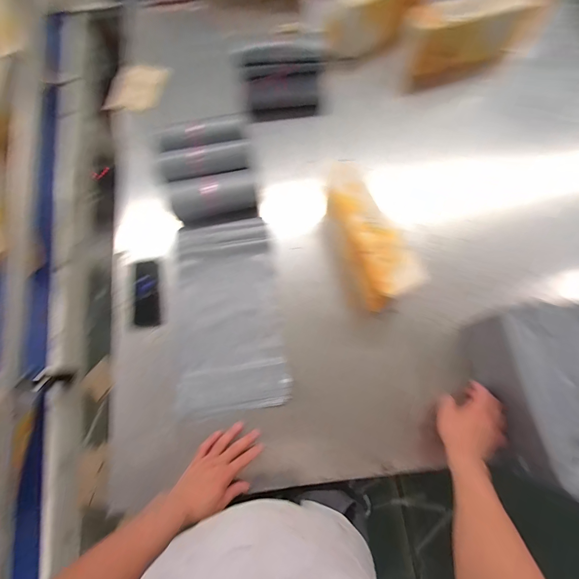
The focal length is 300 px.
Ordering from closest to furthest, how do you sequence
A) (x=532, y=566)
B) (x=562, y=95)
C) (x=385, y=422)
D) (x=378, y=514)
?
1. (x=532, y=566)
2. (x=385, y=422)
3. (x=562, y=95)
4. (x=378, y=514)

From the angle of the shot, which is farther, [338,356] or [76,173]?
[76,173]

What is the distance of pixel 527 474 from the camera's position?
1.743 ft

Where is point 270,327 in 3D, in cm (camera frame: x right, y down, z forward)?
(-4.3, 8.6, 69.3)

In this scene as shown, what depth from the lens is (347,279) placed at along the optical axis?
74.8cm

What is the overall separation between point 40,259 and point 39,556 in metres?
0.758

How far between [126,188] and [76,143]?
0.404 metres

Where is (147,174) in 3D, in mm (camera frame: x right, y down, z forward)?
(-352, -287, 757)

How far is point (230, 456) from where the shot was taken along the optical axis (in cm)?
58.9

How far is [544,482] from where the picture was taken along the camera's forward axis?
0.492 metres

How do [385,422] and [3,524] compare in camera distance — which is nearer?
[385,422]

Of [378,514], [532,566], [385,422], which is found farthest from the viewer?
[378,514]

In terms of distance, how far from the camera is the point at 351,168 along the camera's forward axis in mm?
980

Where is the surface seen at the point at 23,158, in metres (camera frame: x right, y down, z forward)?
(-0.782, -0.385, 0.894)

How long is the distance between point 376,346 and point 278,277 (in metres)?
0.284

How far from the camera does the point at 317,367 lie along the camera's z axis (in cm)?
70.8

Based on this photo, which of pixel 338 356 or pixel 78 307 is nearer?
pixel 338 356

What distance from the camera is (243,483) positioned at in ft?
1.912

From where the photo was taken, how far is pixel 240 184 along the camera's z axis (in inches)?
30.65

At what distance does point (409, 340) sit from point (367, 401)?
168mm

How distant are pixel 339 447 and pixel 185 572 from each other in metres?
0.410

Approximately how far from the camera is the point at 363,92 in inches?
36.30

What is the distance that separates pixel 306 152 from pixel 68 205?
0.751 meters
